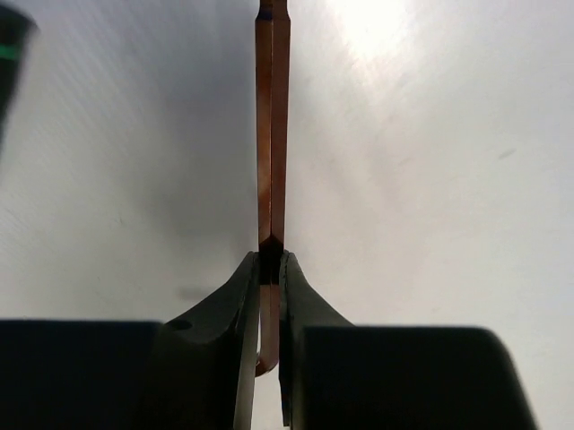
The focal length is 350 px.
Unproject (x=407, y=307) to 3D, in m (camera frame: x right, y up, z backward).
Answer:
(0.081, -0.059, -0.236)

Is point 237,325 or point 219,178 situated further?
point 219,178

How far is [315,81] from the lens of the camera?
6.16 inches

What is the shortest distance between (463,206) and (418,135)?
5.3 centimetres

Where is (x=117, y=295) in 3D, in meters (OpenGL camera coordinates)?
(-0.108, -0.048, -0.222)

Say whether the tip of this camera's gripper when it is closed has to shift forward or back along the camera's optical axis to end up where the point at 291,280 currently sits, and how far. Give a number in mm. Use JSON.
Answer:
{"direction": "back", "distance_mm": 42}

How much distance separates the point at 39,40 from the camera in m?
0.144

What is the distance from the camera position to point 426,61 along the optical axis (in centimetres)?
15.3

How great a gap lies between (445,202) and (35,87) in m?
0.208

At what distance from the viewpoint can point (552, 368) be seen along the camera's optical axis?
10.95 inches

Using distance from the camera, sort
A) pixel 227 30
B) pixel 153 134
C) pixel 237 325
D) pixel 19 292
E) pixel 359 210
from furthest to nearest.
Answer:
1. pixel 19 292
2. pixel 359 210
3. pixel 153 134
4. pixel 227 30
5. pixel 237 325

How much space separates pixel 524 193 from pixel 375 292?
0.102 m

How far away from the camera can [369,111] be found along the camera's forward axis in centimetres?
16.4

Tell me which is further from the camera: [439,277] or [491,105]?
[439,277]

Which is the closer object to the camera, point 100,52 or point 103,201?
point 100,52

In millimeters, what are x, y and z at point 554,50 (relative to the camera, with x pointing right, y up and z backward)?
(117, 75, -152)

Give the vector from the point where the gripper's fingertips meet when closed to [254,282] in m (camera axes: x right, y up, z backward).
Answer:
(-0.004, -0.002, 0.042)

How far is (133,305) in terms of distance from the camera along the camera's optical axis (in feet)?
0.747

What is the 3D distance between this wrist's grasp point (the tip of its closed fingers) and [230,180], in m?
0.054

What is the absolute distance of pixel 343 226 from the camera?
0.199 metres

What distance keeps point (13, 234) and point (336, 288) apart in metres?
0.191

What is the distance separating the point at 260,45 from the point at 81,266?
177 millimetres

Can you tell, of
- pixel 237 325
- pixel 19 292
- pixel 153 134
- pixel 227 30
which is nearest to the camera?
pixel 237 325

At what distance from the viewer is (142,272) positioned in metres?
0.213

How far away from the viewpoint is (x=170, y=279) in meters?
0.216

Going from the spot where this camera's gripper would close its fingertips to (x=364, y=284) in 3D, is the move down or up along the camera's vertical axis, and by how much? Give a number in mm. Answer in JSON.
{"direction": "down", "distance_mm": 24}

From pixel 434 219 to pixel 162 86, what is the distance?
0.515 feet
